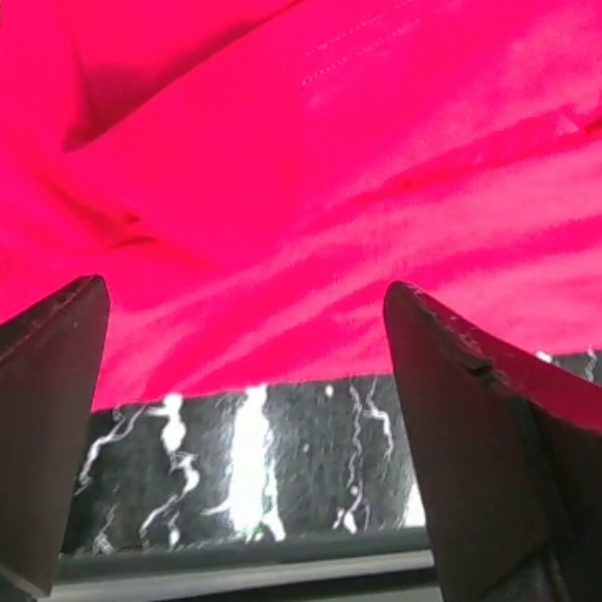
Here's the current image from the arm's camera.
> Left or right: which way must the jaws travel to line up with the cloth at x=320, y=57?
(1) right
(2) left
1
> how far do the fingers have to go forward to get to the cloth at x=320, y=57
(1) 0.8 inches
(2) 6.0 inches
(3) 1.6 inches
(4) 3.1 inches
4
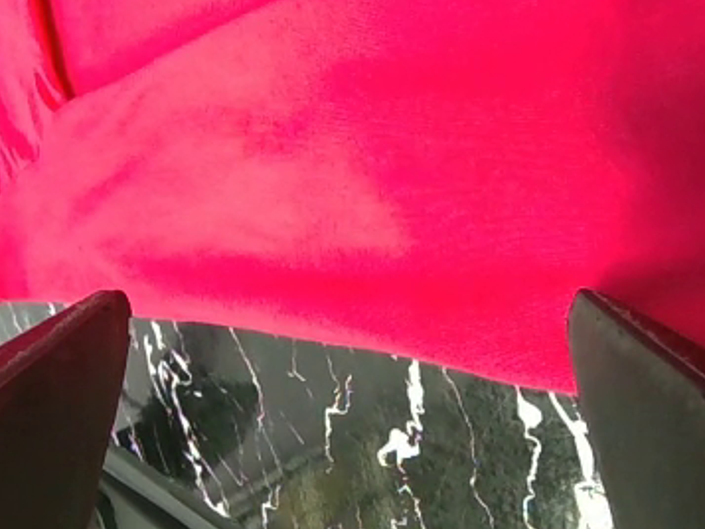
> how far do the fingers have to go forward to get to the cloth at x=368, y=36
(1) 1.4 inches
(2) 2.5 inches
2
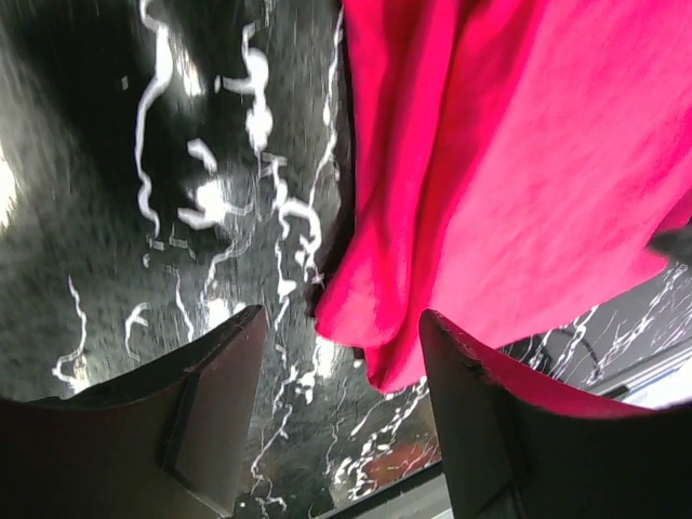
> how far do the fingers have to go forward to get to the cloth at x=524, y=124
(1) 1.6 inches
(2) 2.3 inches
2
